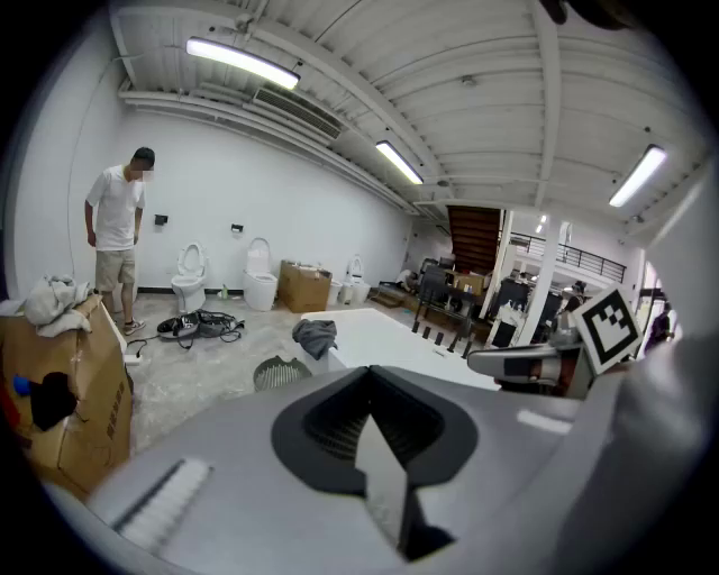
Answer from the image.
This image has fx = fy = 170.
I'm trying to tell which is farther from the camera, point column 327, row 198 or point column 284, row 365. point column 327, row 198
which one closer to camera, point column 493, row 252 or point column 394, row 158? point column 394, row 158
What's the range from the camera to point column 337, row 248? approximately 338 cm
In the actual world, point column 327, row 198 is how far from point column 284, row 365? approximately 286 cm
Compare the depth of point column 339, row 236 and point column 263, row 312. Which is farther? point column 339, row 236
Judging from the image, how far is point column 493, row 252 from point column 394, row 158? approximately 337 cm
